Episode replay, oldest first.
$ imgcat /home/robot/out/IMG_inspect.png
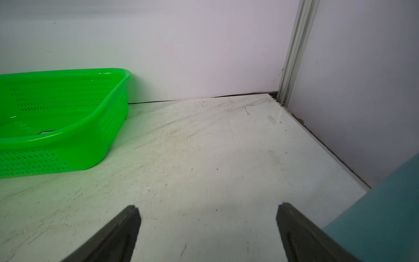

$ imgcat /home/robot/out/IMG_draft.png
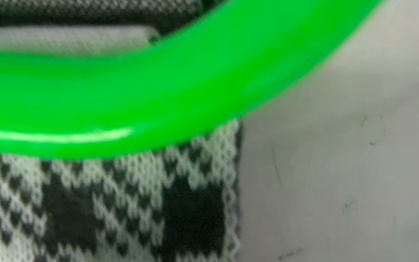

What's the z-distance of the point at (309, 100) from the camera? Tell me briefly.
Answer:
Roughly 15.3 cm.
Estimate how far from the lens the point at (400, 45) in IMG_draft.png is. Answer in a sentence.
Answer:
The point at (400, 45) in IMG_draft.png sits about 15.2 cm away.
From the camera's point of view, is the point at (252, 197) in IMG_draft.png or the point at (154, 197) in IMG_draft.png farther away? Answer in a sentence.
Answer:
The point at (252, 197) in IMG_draft.png is further.
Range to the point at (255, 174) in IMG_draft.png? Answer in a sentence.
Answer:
It's about 15.3 cm away.
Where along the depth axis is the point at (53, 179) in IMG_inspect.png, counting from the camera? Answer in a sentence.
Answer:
I'd say 24.3 cm.
